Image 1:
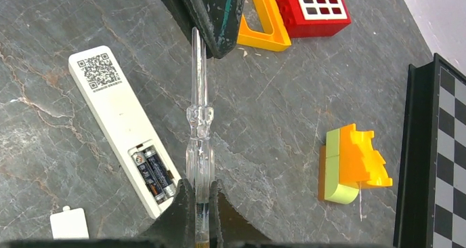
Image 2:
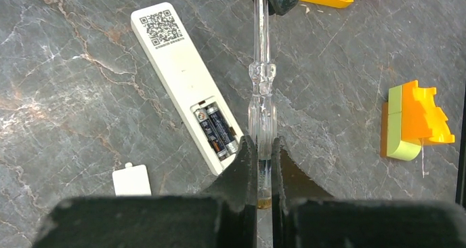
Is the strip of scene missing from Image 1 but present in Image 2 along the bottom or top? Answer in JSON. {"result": "bottom"}
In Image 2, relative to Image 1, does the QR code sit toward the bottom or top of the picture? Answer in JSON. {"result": "top"}
